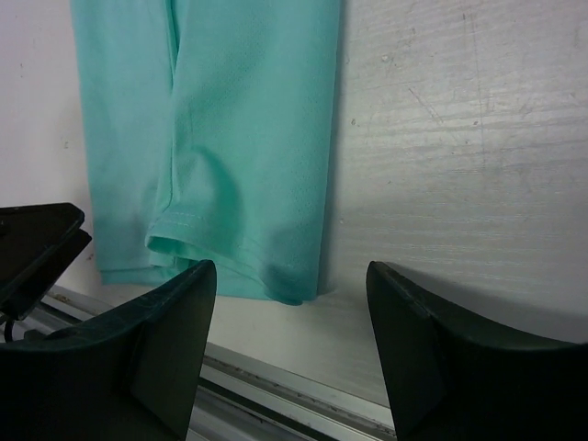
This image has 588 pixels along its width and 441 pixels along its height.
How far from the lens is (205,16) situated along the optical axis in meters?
0.191

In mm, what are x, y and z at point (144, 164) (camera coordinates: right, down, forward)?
(-102, -38, 249)

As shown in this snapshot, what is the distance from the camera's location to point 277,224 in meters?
0.175

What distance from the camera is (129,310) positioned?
0.093 m

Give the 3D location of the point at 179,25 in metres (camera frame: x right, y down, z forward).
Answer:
(-0.068, -0.117, 0.216)

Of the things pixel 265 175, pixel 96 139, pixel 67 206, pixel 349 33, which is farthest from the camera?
pixel 96 139

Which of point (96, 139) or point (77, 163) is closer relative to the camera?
point (96, 139)

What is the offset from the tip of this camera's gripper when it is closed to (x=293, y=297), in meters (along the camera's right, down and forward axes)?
(0.004, 0.017, 0.017)

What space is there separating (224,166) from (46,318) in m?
0.316

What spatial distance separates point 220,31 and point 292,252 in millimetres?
121

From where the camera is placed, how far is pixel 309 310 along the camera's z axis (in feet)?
0.569

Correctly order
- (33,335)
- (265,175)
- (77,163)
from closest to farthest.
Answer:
(265,175)
(77,163)
(33,335)

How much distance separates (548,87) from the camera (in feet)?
0.360

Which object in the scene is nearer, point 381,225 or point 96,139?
point 381,225

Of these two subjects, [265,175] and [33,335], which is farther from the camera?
[33,335]

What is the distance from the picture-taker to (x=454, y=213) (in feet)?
0.425

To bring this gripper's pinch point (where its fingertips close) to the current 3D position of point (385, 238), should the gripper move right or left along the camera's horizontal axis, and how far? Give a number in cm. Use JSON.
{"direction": "right", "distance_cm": 4.1}

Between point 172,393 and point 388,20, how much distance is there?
0.487 feet

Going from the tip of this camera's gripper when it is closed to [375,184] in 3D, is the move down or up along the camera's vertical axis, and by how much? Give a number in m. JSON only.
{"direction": "up", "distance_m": 0.033}

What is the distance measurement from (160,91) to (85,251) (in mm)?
176

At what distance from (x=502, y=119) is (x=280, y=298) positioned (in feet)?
0.372

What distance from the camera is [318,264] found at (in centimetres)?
16.4

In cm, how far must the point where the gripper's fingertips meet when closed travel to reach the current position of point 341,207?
3.5

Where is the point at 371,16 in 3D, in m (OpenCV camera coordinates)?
(0.032, -0.080, 0.142)

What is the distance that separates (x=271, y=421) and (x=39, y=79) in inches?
15.15

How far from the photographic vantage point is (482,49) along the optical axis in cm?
12.0

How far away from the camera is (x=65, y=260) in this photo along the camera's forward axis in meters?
0.284
